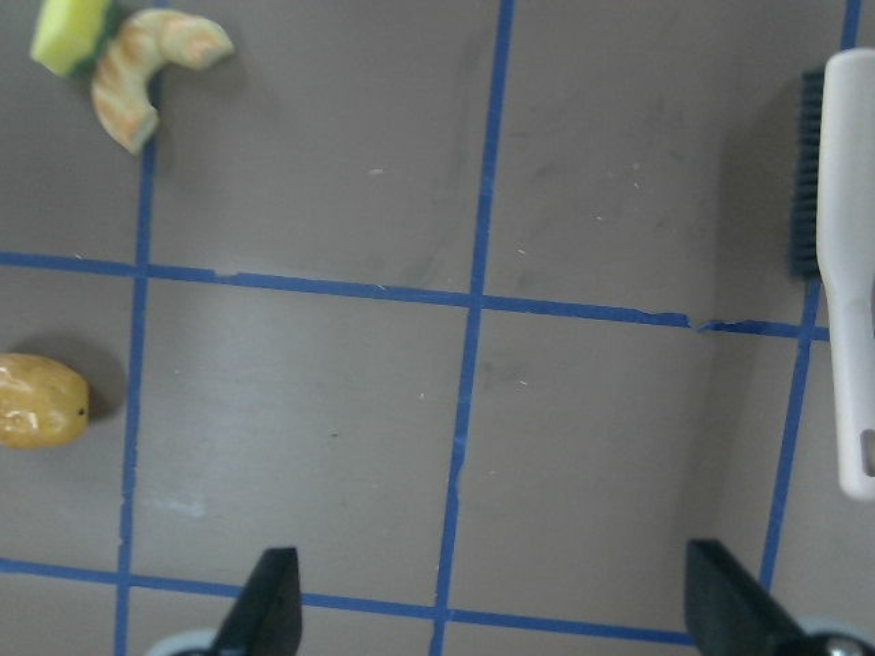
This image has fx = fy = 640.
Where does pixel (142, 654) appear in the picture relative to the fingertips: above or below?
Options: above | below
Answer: below
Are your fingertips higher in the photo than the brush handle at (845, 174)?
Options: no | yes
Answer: no
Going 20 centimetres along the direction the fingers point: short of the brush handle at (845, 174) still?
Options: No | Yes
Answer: Yes
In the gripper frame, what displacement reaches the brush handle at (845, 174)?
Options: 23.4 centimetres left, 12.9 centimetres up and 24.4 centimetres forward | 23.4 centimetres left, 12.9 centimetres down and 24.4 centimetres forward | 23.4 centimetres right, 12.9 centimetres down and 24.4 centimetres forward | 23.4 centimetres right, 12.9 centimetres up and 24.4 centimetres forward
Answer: 23.4 centimetres right, 12.9 centimetres up and 24.4 centimetres forward
